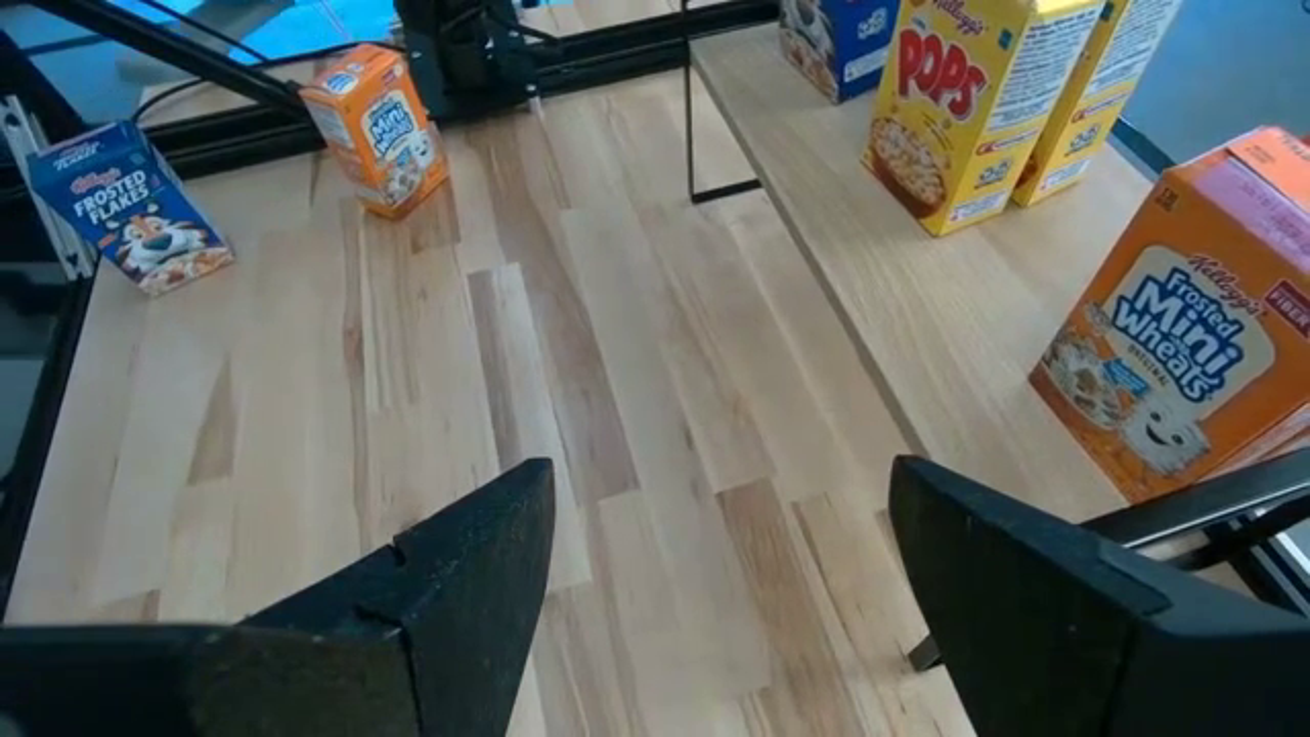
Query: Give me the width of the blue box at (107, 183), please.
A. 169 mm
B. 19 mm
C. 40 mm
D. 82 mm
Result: D.
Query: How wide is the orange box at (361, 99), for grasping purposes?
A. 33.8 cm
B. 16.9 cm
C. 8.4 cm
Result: C.
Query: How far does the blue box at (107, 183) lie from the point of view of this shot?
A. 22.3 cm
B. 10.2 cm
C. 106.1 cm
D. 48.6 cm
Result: D.
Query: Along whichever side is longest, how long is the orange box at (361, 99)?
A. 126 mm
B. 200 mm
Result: A.
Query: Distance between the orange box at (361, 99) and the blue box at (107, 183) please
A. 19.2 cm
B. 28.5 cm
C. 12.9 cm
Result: A.
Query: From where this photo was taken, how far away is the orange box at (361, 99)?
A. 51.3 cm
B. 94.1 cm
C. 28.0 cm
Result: A.
